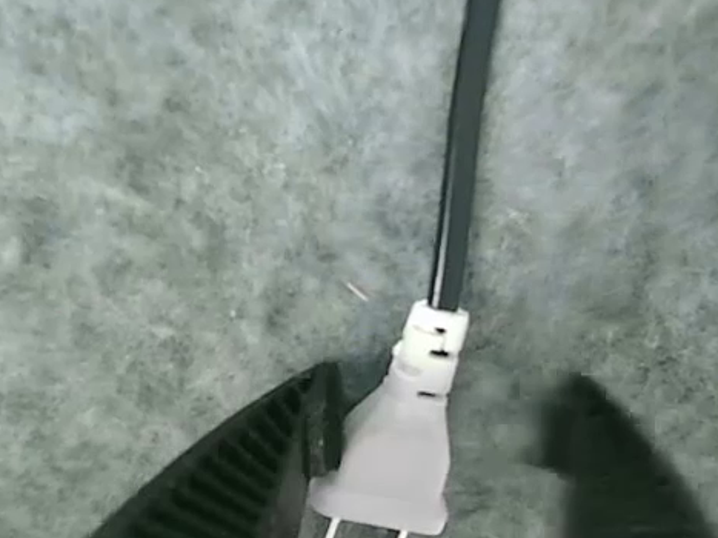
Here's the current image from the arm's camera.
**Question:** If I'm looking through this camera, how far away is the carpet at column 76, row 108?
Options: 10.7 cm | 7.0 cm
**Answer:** 10.7 cm

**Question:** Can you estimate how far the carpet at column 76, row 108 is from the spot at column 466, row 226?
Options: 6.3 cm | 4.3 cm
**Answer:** 6.3 cm

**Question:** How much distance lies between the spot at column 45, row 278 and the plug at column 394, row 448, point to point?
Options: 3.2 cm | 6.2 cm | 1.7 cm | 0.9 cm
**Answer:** 6.2 cm

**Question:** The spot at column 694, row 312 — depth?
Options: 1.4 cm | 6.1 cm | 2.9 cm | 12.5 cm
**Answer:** 12.5 cm

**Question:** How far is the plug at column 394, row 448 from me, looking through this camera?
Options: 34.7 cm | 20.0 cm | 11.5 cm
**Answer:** 11.5 cm

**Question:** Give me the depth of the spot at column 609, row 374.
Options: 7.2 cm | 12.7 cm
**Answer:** 12.7 cm

